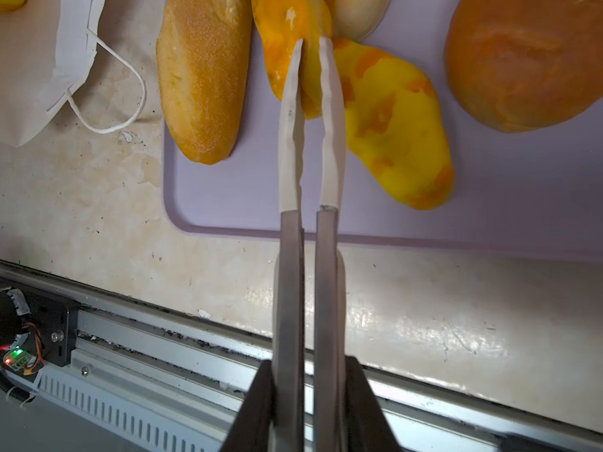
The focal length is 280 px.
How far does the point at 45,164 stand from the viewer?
335 millimetres

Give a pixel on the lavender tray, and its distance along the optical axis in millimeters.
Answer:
[545, 184], 167 millimeters

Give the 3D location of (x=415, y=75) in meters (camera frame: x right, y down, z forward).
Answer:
(0.067, -0.083, 0.161)

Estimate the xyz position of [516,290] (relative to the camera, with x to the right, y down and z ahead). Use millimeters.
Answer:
(136, 38, 175)

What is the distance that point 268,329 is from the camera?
237mm

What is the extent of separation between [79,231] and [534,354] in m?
0.430

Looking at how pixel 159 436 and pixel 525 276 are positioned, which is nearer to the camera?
pixel 525 276

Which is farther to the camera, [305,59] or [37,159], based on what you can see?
[37,159]

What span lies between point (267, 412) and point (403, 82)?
165 mm

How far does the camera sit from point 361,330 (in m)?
0.210

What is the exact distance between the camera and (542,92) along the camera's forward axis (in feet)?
0.438

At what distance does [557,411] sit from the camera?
0.557 ft

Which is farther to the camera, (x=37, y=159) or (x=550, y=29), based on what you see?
(x=37, y=159)

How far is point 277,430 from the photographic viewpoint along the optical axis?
6.8cm

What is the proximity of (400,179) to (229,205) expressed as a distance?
14.5 centimetres

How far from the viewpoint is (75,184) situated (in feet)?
1.041

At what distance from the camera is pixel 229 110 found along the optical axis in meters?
0.208

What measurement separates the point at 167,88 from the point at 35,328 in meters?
0.315
